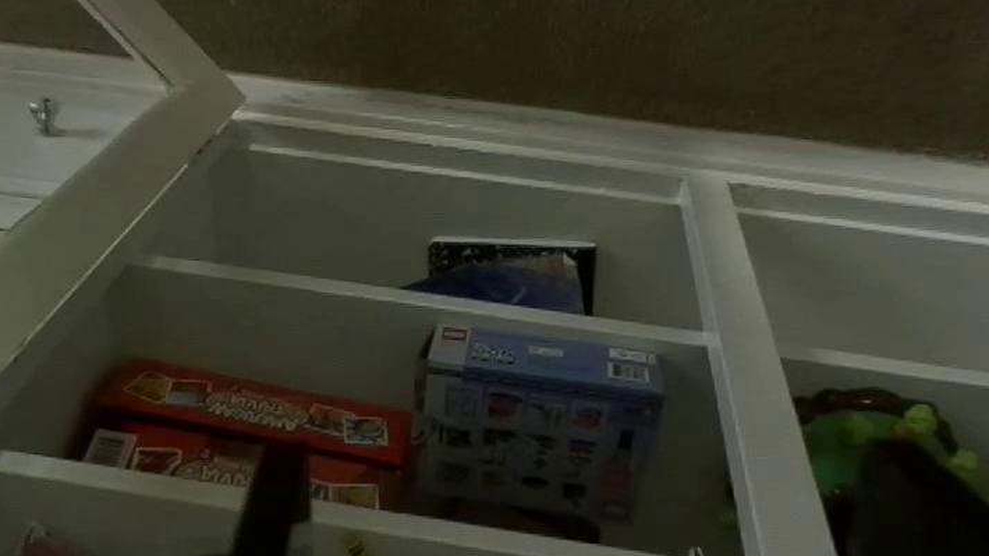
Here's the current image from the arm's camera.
To fit around the blue box, the fingers should spread 19.7 centimeters.
The z-distance from the camera to the blue box is 84.0 centimeters.
